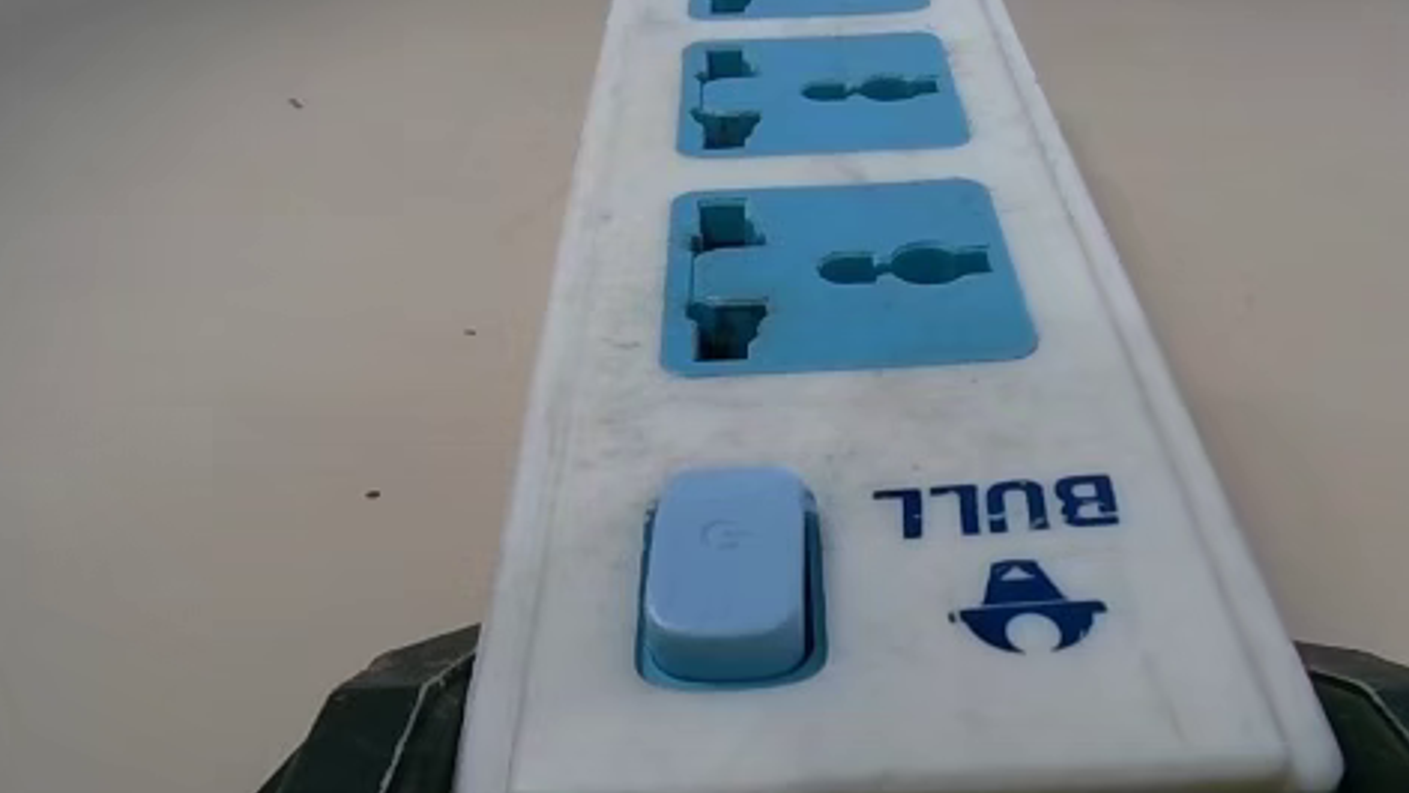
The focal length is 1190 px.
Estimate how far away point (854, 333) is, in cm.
10.4
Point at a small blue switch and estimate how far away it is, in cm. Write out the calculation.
Location: (722, 596)
Endpoints: (648, 574), (809, 577)
Apparent size = √((809 − 648)² + (577 − 574)²) = 161 px
Physical size ≈ 1.1 cm
Distance from the camera = focal length × physical size / apparent size = 1190 × 1.1 / 161 = 8.1 cm
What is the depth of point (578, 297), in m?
0.11
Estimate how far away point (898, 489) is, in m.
0.09
